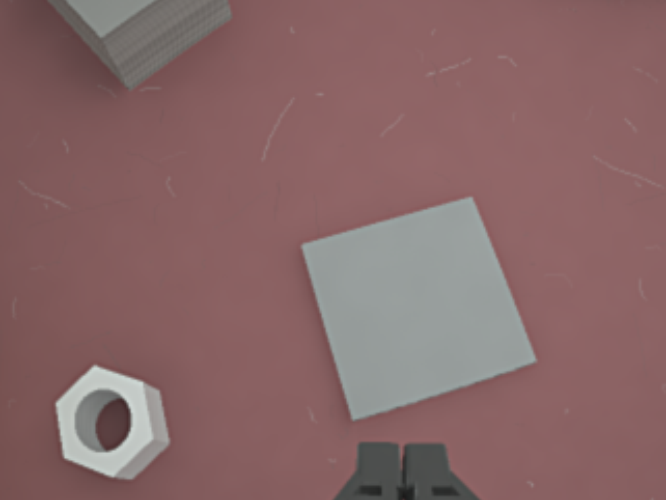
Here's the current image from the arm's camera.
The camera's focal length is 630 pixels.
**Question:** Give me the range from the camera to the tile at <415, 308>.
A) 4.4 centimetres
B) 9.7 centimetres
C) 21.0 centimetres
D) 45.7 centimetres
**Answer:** C

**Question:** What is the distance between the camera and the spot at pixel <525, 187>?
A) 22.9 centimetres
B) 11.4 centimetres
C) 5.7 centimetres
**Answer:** A

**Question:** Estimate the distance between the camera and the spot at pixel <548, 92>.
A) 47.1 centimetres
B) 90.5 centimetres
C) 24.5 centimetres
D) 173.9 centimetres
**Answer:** C

